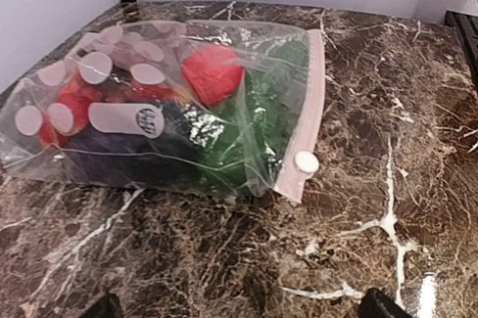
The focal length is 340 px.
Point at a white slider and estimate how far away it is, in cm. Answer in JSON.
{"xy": [307, 161], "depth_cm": 20.0}
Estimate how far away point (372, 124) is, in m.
0.327
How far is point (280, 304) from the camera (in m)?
0.208
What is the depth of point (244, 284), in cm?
22.4
